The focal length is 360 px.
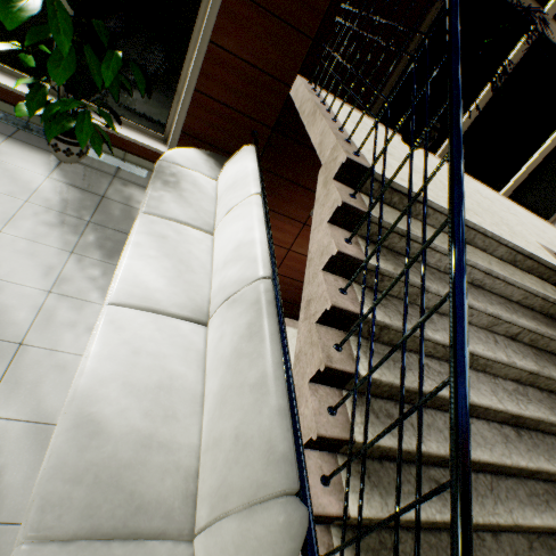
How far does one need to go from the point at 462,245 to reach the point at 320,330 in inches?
35.9

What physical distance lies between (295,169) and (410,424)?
12.2 feet

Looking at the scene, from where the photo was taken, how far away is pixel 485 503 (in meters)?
2.11

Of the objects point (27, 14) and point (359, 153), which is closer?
point (359, 153)

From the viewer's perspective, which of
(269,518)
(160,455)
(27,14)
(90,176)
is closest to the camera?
(269,518)

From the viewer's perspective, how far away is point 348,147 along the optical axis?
261 centimetres

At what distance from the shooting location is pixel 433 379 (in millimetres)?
2209

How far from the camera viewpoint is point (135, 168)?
4.58 m

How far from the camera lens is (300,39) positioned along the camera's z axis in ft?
13.3

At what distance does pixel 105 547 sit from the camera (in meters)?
1.28

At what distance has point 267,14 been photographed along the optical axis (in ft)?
12.8

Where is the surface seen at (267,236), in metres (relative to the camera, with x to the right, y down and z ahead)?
(-0.07, -0.28, 2.51)

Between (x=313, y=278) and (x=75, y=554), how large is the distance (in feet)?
5.54

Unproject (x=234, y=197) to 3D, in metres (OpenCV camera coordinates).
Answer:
(-0.36, -0.67, 3.14)

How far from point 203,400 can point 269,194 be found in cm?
371

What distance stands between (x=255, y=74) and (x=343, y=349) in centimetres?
350

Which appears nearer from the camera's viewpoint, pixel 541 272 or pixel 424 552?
pixel 424 552

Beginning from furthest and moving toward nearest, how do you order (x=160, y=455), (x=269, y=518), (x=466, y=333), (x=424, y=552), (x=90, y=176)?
(x=90, y=176) > (x=424, y=552) > (x=160, y=455) > (x=466, y=333) > (x=269, y=518)

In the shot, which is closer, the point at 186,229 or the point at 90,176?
the point at 186,229

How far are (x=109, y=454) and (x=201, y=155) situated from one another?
11.2 ft

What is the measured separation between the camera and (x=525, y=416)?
2.42 meters

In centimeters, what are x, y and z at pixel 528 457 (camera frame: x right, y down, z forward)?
(171, 123, 235)

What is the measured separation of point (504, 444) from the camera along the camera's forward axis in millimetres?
2332
